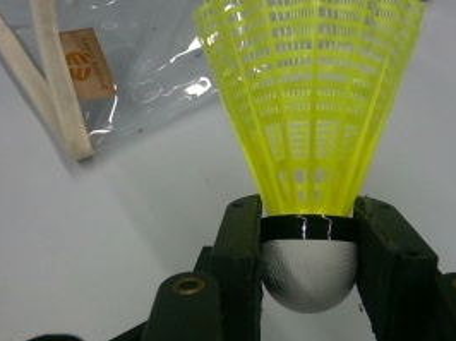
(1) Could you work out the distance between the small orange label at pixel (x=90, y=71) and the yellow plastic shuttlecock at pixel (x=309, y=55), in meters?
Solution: Around 0.144 m
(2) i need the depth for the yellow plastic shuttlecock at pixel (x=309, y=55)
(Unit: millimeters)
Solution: Around 72 mm
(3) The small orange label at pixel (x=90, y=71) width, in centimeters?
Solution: Around 1.6 cm
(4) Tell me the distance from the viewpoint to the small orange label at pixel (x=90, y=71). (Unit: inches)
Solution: Around 6.9 in
